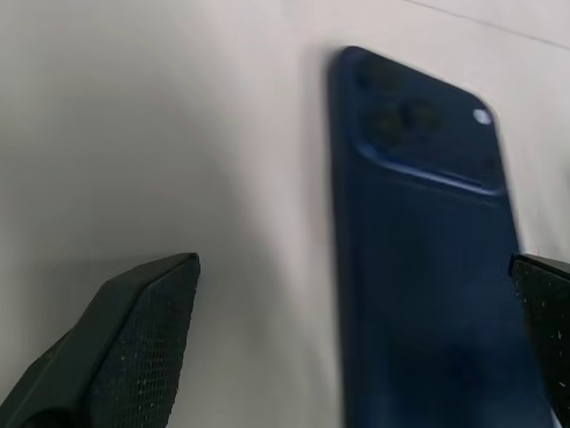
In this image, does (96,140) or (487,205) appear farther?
(487,205)

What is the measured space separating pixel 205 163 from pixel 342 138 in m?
0.041

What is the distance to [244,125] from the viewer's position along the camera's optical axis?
0.426ft

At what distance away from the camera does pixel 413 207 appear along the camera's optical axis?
135 millimetres

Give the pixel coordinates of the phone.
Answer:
(430, 299)

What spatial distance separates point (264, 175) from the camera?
127 mm

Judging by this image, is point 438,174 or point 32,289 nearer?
point 32,289

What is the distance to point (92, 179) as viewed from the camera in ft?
0.342

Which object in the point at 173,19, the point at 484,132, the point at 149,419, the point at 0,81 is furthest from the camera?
the point at 484,132

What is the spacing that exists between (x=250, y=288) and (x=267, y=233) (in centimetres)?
1.6

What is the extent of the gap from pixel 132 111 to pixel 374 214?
6.8 cm

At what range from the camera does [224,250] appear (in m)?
0.114

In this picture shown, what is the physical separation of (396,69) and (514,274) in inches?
3.31

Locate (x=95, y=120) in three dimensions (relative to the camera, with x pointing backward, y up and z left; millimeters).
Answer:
(-109, 22, 44)

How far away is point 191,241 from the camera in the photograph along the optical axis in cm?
11.0

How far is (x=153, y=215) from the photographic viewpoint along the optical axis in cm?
10.8

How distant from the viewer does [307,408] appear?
0.110 m

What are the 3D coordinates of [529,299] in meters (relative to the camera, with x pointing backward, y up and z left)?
(-0.090, -0.017, -0.050)
